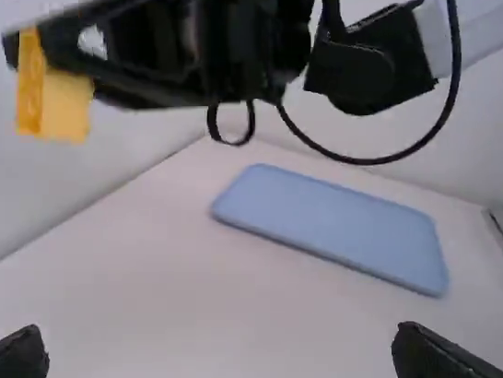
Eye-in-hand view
Left or right: where is the yellow block relative to the jaws?
left
Measure how far the yellow block sits above or below the gripper's centerline in the wrist view.
up: 50mm
